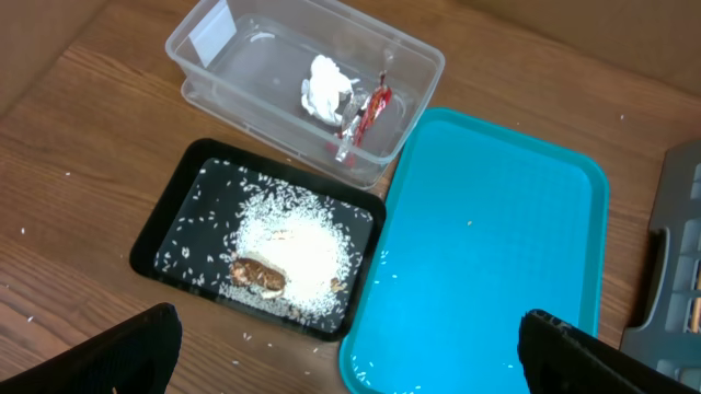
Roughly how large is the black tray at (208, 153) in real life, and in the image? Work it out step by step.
Physical span ≈ 28.0 cm
Edge pixels: (158, 200), (366, 273)
Span in pixels = √((366 − 158)² + (273 − 200)²) = 220 px
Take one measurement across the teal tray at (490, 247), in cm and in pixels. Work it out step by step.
Physical span ≈ 30.1 cm
Edge pixels: (379, 244), (597, 312)
Span in pixels = √((597 − 379)² + (312 − 244)²) = 228 px
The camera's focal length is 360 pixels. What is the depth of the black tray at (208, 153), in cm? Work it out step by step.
Depth = focal length × physical span / span in pixels = 360 × 28.0 / 220 = 45.8 cm
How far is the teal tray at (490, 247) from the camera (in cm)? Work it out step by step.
Depth = focal length × physical span / span in pixels = 360 × 30.1 / 228 = 47.5 cm
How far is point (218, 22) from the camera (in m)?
0.48
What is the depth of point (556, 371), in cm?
8.0
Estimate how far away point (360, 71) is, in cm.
55.0
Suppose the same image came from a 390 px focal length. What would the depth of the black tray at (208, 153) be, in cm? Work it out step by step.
Depth = focal length × physical span / span in pixels = 390 × 28.0 / 220 = 49.6 cm
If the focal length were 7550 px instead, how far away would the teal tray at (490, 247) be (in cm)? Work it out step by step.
Depth = focal length × physical span / span in pixels = 7550 × 30.1 / 228 = 996.7 cm
